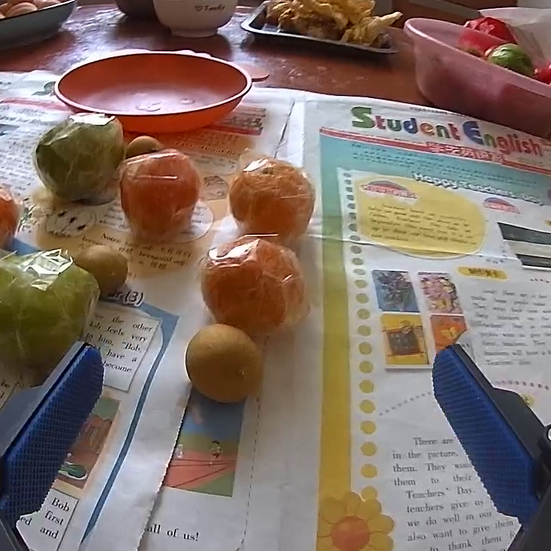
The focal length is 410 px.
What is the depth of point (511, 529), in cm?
9.9
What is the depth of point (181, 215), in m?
0.186
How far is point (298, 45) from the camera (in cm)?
47.1
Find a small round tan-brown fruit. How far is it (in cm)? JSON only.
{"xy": [222, 359], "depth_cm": 12.8}
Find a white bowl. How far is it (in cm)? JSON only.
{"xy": [185, 10], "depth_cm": 43.9}
